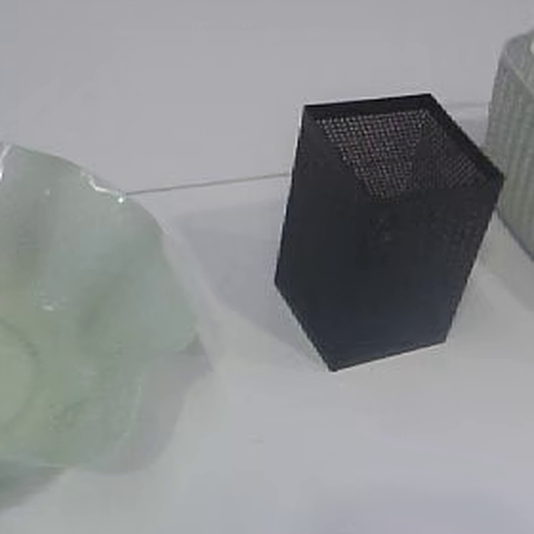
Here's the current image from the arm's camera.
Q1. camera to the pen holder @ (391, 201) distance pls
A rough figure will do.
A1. Looking through the camera, the pen holder @ (391, 201) is about 40 cm away.

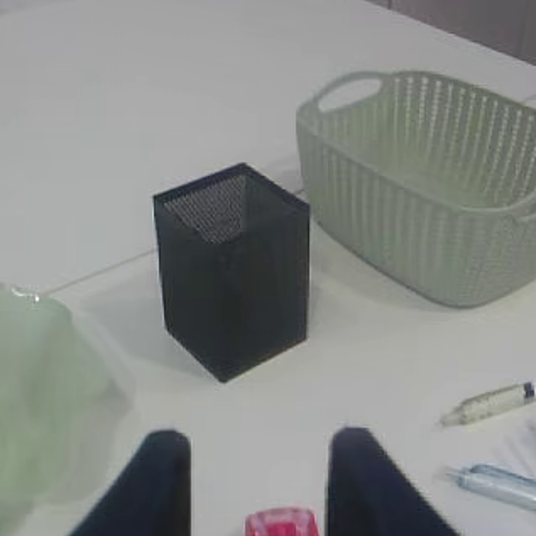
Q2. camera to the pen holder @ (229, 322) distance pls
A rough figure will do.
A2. Looking through the camera, the pen holder @ (229, 322) is about 51 cm away.

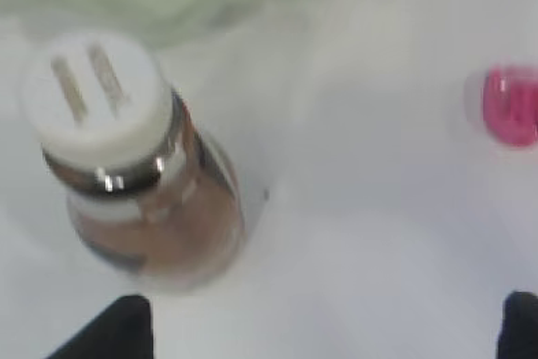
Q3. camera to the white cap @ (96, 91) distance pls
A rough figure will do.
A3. Looking through the camera, the white cap @ (96, 91) is about 15 cm away.

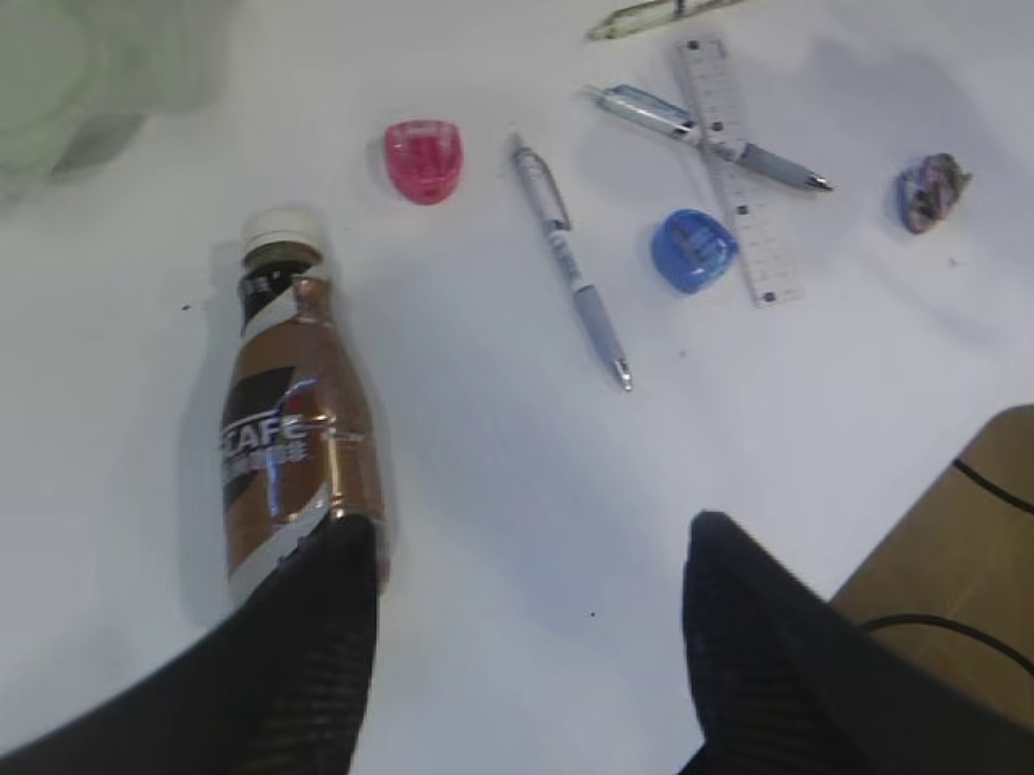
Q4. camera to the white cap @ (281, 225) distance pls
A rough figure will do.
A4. Looking through the camera, the white cap @ (281, 225) is about 34 cm away.

